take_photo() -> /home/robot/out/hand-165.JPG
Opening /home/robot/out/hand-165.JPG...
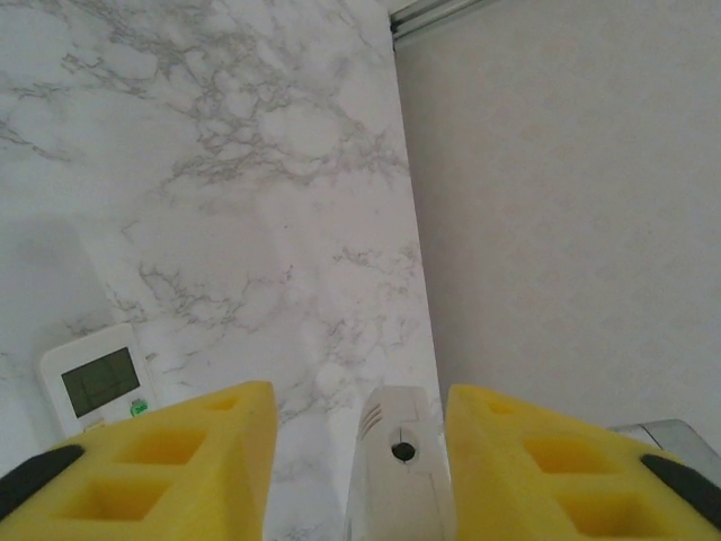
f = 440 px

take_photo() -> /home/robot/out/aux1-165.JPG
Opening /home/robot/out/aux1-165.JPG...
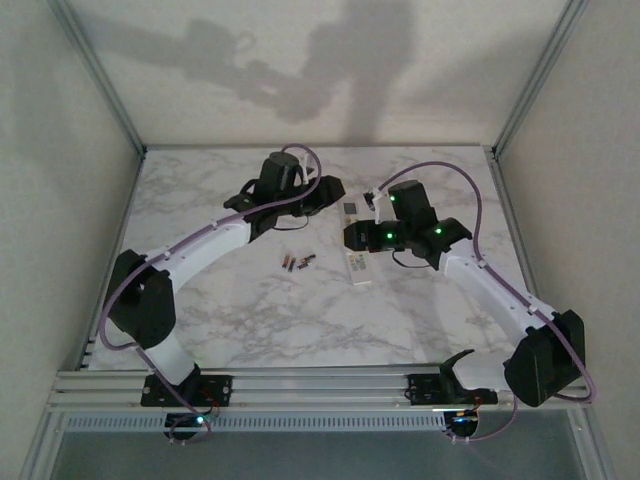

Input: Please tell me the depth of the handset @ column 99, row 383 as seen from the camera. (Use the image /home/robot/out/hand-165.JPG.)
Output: The distance between the lens and the handset @ column 99, row 383 is 0.253 m.
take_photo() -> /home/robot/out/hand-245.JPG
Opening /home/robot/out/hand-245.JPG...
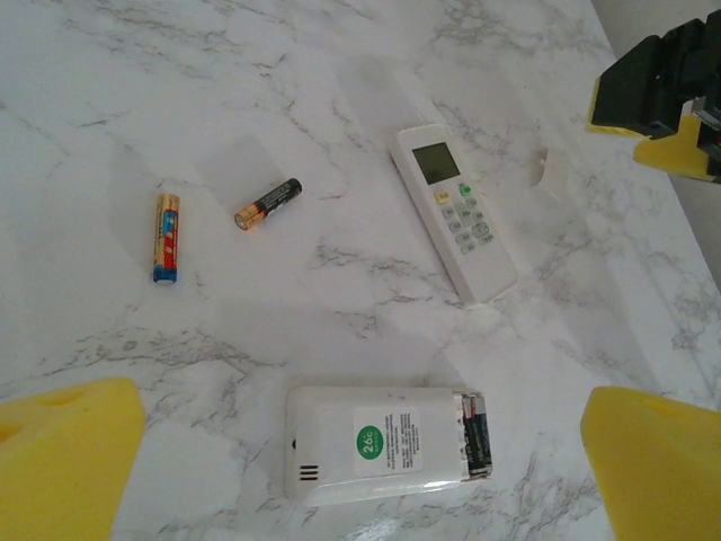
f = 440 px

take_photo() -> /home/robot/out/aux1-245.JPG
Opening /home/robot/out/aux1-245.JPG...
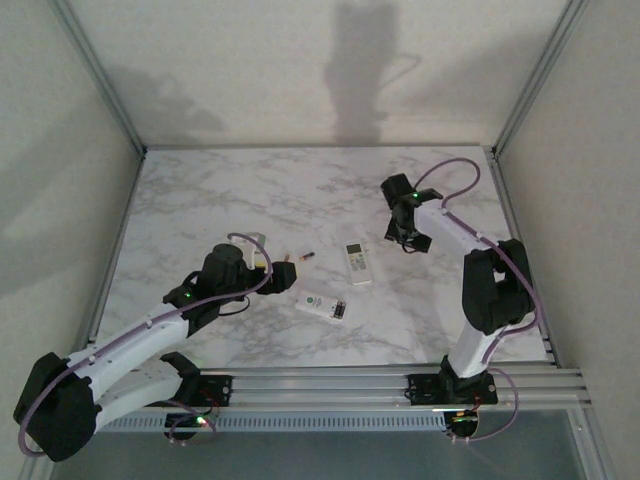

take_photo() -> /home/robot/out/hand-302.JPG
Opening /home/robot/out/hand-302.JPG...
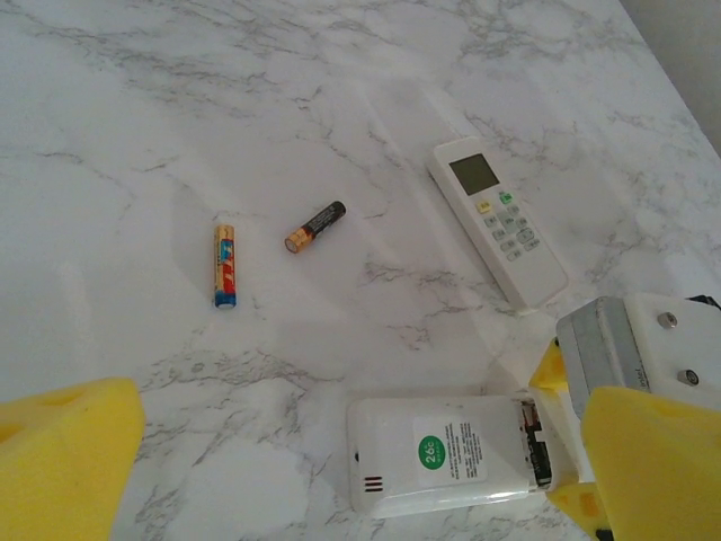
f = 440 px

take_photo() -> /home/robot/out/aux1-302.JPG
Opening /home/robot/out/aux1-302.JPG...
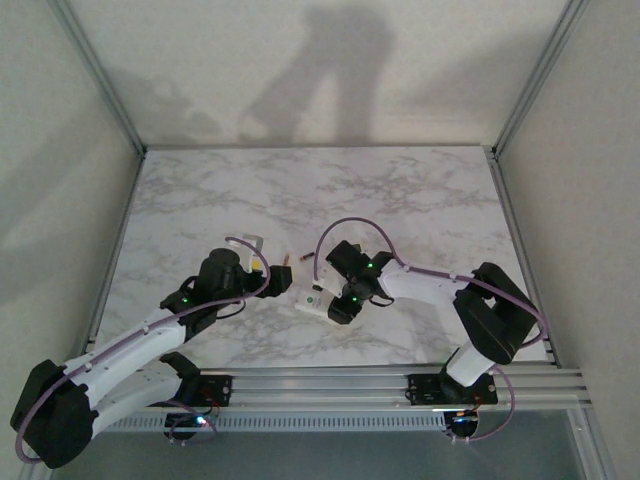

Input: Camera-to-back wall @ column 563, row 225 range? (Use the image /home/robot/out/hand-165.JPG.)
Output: The back wall @ column 563, row 225 is at a depth of 0.590 m.
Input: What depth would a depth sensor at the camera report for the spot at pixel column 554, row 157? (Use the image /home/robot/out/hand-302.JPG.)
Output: The camera is separated from the spot at pixel column 554, row 157 by 0.393 m.
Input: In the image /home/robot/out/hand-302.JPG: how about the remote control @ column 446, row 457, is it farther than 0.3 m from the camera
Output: No.
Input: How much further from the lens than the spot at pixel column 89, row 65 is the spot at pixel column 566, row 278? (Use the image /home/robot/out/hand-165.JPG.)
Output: From the camera, the spot at pixel column 566, row 278 is more distant than the spot at pixel column 89, row 65 by 0.312 m.
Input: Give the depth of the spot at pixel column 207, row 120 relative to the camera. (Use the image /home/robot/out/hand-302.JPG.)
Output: The distance between the lens and the spot at pixel column 207, row 120 is 0.255 m.
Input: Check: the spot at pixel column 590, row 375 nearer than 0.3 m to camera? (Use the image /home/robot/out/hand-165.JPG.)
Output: No.
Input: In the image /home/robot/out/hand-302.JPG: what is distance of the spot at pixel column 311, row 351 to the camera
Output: The distance between the lens and the spot at pixel column 311, row 351 is 0.229 m.
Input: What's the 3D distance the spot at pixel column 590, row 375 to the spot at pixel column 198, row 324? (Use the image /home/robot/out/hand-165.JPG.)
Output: As the crow flies, the spot at pixel column 590, row 375 to the spot at pixel column 198, row 324 is 0.511 m.
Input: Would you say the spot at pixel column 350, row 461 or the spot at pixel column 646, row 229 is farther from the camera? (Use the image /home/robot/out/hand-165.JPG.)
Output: Between the spot at pixel column 646, row 229 and the spot at pixel column 350, row 461, the one that lies farther from the camera is the spot at pixel column 646, row 229.
